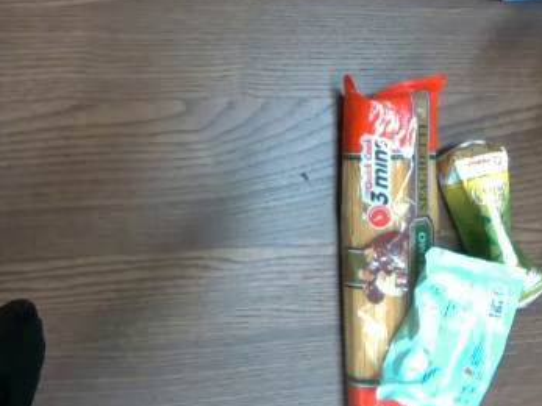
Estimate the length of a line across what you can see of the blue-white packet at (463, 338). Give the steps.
Real size ≈ 7.6 cm
Endpoints: (405, 319), (502, 352)
Size in pixels = √((502 - 405)² + (352 - 319)²) = 102 px
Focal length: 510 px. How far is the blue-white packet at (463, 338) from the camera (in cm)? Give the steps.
Depth = focal length · real size / size in pixels = 510 · 7.6 / 102 = 38.0 cm
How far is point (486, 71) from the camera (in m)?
0.472
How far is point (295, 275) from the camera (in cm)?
42.8
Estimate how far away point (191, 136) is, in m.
0.422
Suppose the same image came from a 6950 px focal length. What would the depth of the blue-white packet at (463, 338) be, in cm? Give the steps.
Depth = focal length · real size / size in pixels = 6950 · 7.6 / 102 = 517.8 cm
